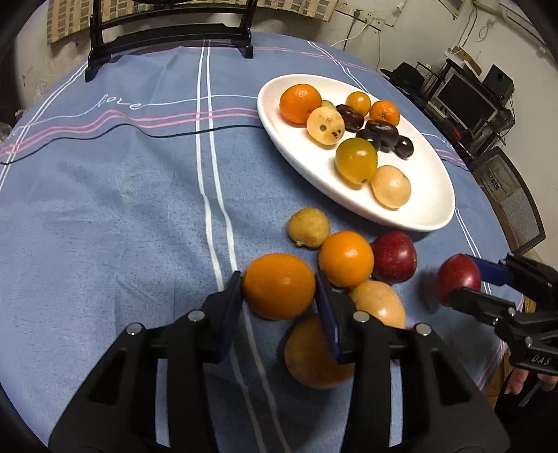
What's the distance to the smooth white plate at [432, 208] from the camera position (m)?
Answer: 0.192
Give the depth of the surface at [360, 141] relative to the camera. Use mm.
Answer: 163
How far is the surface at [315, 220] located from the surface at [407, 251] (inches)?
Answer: 2.7
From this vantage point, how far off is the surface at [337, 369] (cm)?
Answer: 8.4
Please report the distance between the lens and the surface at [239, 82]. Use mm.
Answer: 253
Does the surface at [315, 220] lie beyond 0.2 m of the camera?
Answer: no
